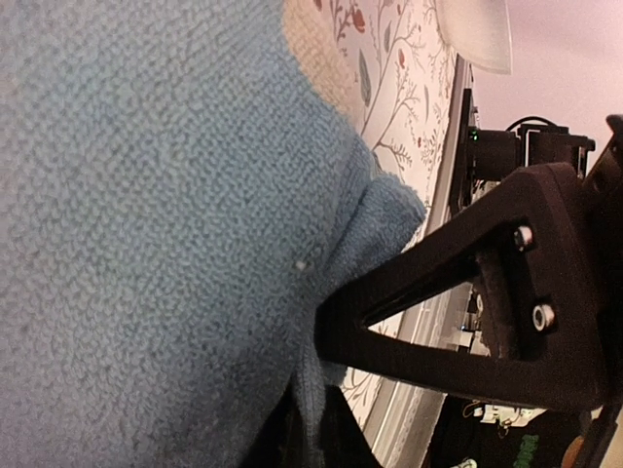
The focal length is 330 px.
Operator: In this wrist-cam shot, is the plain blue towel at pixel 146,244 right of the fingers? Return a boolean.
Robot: false
